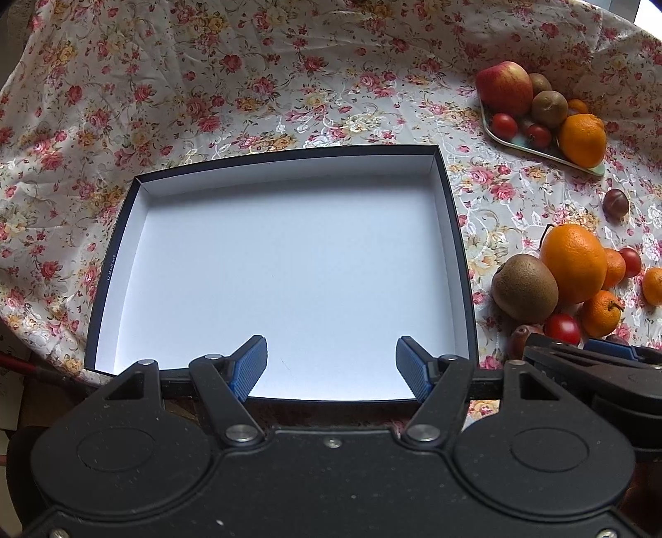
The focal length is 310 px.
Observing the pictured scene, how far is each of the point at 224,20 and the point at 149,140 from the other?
0.184m

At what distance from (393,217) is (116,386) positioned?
25.1 cm

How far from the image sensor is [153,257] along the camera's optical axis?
0.285 m

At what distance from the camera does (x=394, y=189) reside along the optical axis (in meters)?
0.288

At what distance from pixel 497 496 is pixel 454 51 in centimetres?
48.5

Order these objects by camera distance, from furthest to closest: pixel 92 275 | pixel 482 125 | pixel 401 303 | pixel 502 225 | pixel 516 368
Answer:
pixel 482 125 → pixel 92 275 → pixel 502 225 → pixel 401 303 → pixel 516 368

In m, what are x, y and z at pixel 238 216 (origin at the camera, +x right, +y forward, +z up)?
(-0.094, 0.293, 0.053)

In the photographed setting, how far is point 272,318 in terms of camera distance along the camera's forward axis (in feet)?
0.814

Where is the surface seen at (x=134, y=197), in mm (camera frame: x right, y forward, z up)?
(-222, 285, 80)

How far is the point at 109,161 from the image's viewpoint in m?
0.300

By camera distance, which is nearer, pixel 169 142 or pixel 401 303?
pixel 401 303

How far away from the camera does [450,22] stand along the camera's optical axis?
0.306m

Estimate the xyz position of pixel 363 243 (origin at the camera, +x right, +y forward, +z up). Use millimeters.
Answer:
(25, 268, 23)

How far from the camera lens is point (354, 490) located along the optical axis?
0.045 metres

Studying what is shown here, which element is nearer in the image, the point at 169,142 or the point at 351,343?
the point at 351,343

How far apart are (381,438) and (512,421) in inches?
1.24

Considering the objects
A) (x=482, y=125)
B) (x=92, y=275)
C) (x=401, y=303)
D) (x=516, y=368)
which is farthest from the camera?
(x=482, y=125)

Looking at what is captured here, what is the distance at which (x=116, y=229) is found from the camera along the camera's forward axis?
10.28 inches

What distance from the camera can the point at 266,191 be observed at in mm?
301

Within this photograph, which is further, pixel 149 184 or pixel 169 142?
pixel 169 142

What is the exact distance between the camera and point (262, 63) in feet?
1.088

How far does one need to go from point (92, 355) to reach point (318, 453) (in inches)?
10.83
